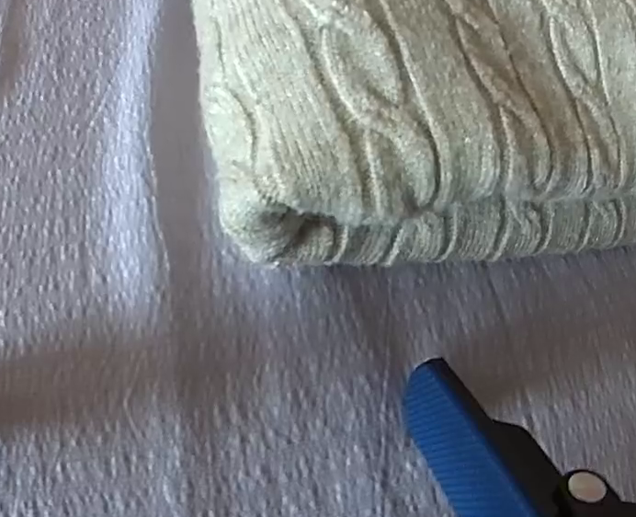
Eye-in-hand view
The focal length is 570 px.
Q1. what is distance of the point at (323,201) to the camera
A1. roughly 100 mm

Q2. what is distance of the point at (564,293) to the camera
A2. roughly 152 mm

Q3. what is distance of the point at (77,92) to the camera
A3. roughly 142 mm

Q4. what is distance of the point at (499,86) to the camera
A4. roughly 105 mm

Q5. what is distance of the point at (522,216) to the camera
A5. roughly 134 mm

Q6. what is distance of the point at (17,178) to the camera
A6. roughly 127 mm

